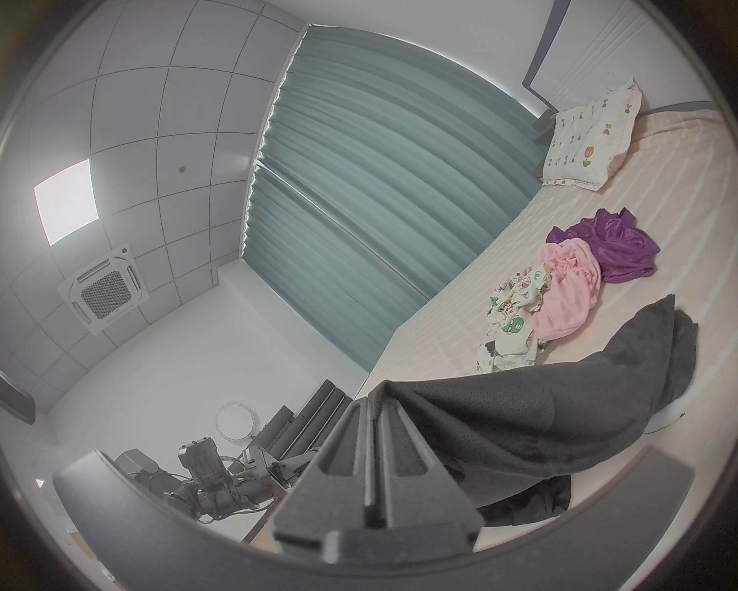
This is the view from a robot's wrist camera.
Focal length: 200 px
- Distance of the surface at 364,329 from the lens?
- About 2491 millimeters.
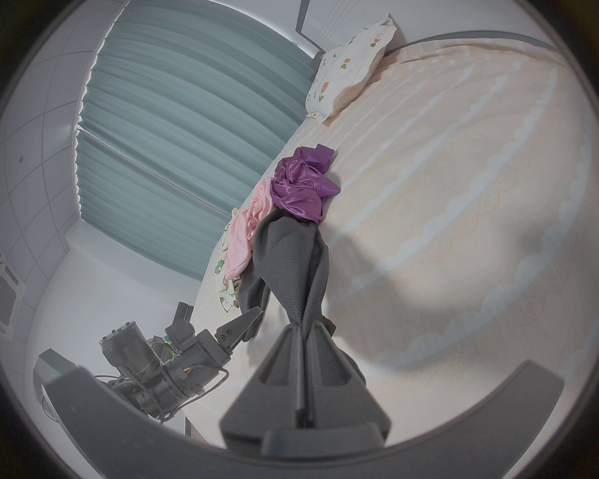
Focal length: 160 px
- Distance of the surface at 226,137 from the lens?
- About 1227 millimeters.
